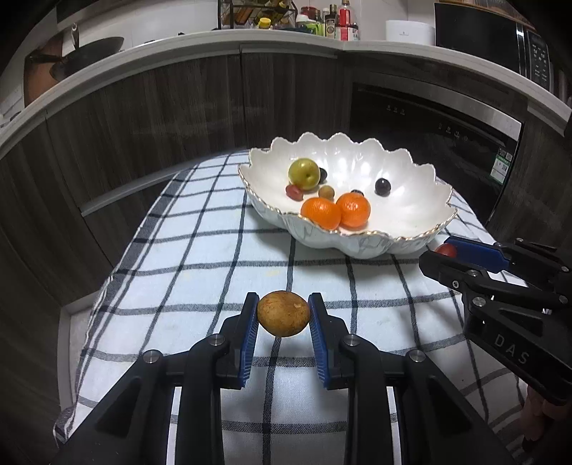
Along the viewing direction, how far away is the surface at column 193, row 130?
It's about 534 mm away.
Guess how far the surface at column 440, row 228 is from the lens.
Approximately 185 mm.
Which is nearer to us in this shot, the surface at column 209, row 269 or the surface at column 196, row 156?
The surface at column 209, row 269 is nearer.
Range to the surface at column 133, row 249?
Its depth is about 239 mm.
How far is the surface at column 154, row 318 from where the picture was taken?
Close to 177 mm.
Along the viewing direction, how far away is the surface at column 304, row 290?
It's about 206 mm away.
